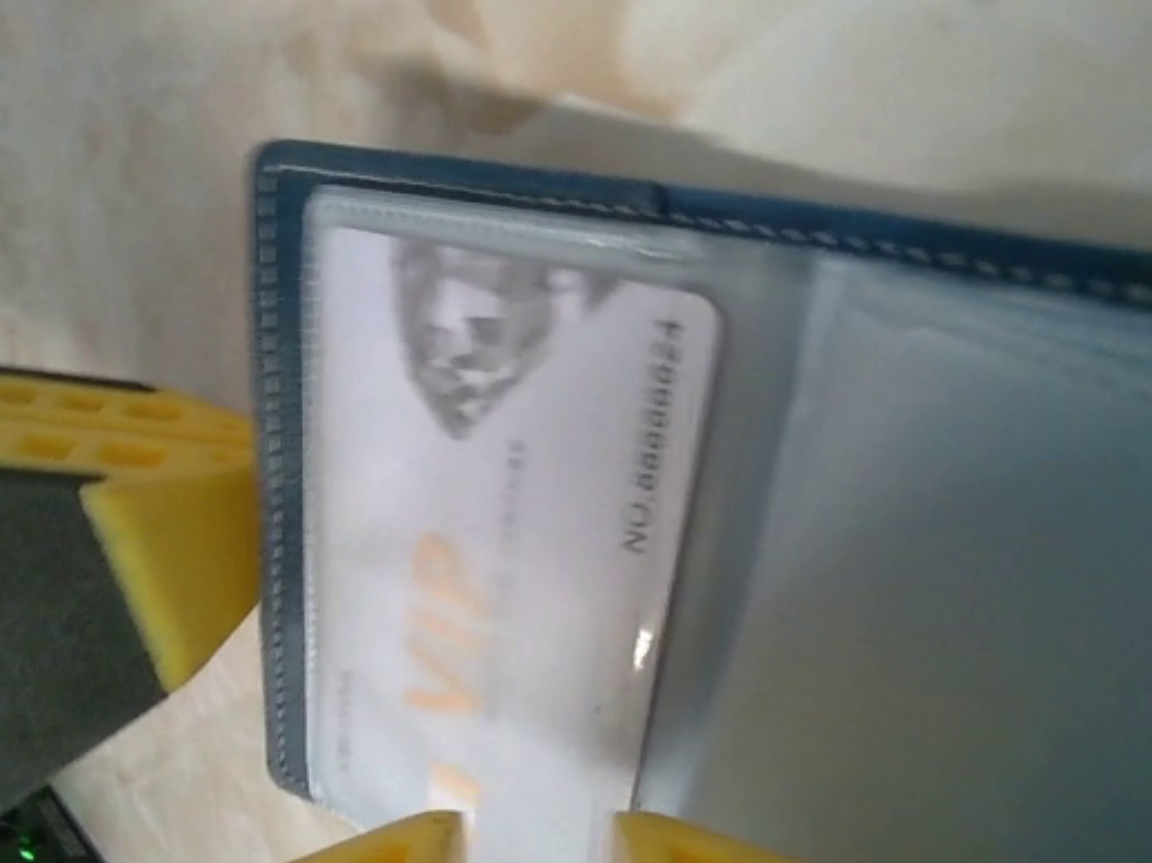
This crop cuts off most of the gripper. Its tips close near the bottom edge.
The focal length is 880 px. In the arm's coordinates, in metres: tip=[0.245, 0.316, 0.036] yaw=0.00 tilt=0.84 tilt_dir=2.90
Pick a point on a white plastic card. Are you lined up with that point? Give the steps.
White plastic card: pixel (501, 539)
Where the gripper would land if lowered straight down: (631, 800)
Error right in the image ≈ -0.017 m
Error up in the image ≈ 0.029 m
Image right, in the arm's axes = (cos(yaw), sin(yaw)) = (cos(0.00), sin(0.00)) = (1.000, 0.000)
Image up, in the arm's axes = (-sin(yaw), cos(yaw)) = (0.000, 1.000)
Move = error right × image right + error up × image up = -0.017 × (1.000, 0.000) + 0.029 × (0.000, 1.000) = (-0.017, 0.029) m
New position = tip + move = (0.245, 0.316) + (-0.017, 0.029) = (0.228, 0.345) m
Distance to move = √((-0.017)² + 0.029²) = 0.034 m
Lined up (within 0.02 m)? 0.034 ≥ 0.02, so no
